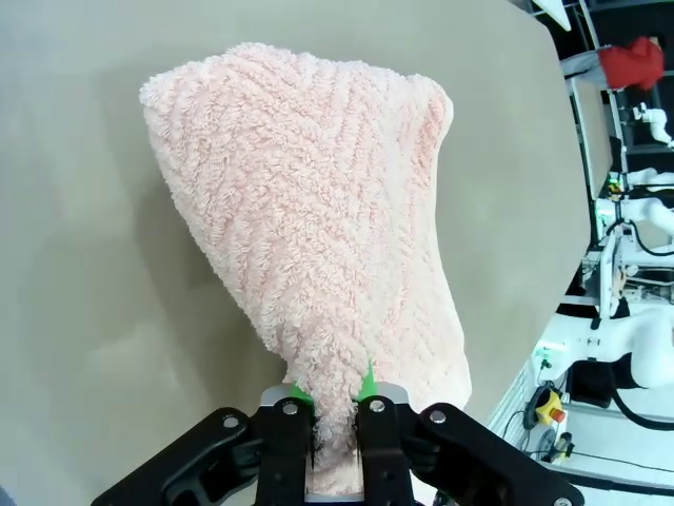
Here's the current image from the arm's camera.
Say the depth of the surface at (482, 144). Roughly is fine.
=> I'd estimate 42 cm.
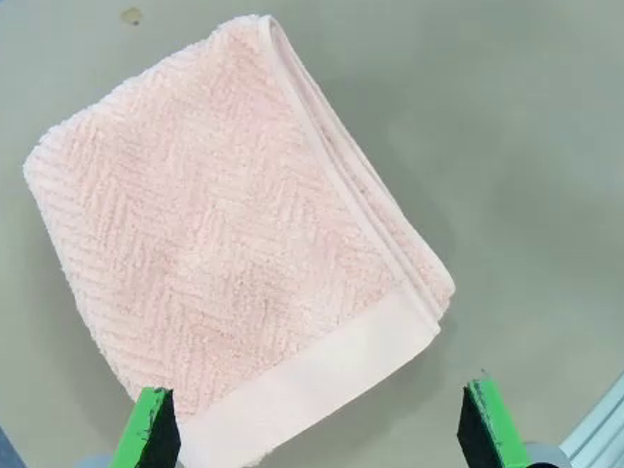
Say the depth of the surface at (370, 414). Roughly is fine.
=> I'd estimate 35 cm.
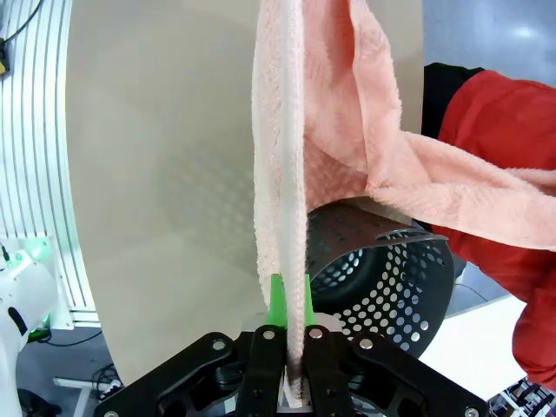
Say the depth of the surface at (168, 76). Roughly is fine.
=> I'd estimate 41 cm.
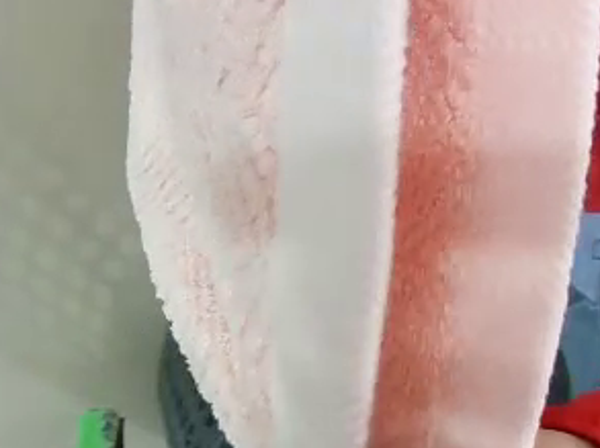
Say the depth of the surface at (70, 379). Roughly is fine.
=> I'd estimate 50 cm.
